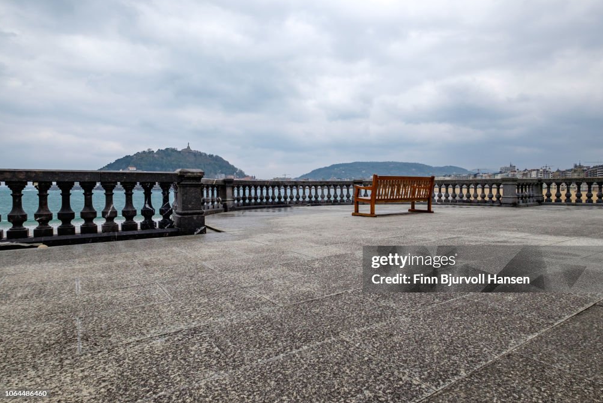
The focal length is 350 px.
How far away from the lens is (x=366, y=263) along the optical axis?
3661mm

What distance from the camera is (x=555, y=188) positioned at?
1403cm

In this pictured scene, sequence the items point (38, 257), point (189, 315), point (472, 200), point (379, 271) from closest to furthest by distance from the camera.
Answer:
point (189, 315), point (379, 271), point (38, 257), point (472, 200)

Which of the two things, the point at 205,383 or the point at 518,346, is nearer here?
the point at 205,383

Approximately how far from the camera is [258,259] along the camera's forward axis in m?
3.90

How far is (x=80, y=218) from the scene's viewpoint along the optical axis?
19.4 feet

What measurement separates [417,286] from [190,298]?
5.95 ft

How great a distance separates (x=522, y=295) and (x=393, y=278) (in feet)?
3.21

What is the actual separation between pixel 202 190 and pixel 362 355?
8.60 meters

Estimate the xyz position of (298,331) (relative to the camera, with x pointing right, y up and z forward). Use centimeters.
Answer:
(-2, -75, 203)

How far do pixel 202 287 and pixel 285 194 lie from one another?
33.7 ft

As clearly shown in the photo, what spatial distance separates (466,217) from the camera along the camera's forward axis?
8588mm

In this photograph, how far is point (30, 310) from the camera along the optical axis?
2.39 m

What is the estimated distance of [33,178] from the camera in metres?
4.79

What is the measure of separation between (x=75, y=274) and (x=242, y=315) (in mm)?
2037

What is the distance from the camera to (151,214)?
5900 mm

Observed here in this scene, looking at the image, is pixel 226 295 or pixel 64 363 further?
pixel 226 295

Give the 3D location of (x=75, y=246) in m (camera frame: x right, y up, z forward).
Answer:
(-3.14, -0.63, 4.86)

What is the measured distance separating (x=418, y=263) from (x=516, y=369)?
2.04 m

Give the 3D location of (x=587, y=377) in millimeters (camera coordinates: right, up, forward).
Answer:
(1265, -778, 1543)

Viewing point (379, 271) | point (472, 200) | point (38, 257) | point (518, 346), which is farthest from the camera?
point (472, 200)

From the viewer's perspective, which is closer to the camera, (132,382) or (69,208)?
(132,382)

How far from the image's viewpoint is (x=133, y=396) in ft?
4.72
